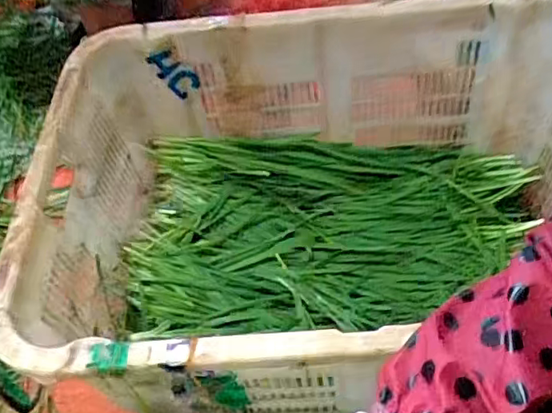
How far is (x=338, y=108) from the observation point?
855mm

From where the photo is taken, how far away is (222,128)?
2.851 feet

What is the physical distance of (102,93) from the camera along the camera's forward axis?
0.788 metres

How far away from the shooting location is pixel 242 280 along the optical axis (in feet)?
2.449

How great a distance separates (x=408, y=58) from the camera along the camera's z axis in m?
0.776

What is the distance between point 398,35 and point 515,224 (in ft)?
1.030

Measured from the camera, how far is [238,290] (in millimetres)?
734

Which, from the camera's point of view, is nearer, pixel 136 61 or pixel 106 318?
pixel 106 318

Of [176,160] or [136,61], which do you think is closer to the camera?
[136,61]

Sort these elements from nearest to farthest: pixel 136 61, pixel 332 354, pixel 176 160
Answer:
1. pixel 332 354
2. pixel 136 61
3. pixel 176 160

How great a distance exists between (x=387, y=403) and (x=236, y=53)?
0.583m

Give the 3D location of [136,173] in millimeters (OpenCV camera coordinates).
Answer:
(-201, -47, 835)

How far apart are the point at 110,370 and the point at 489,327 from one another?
0.324 m

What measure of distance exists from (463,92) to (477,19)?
0.115 meters

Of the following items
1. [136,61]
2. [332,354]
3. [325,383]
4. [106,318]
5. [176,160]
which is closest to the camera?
[332,354]

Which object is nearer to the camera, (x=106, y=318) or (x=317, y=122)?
(x=106, y=318)

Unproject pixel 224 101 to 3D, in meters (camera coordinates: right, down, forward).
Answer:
(-0.074, -0.153, 0.839)

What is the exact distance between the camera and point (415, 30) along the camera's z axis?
2.444ft

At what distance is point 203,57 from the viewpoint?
78.0 centimetres

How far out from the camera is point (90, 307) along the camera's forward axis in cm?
67.2

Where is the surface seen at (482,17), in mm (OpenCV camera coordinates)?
(268, -246, 740)

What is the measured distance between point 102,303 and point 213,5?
1092mm

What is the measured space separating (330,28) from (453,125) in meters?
0.262
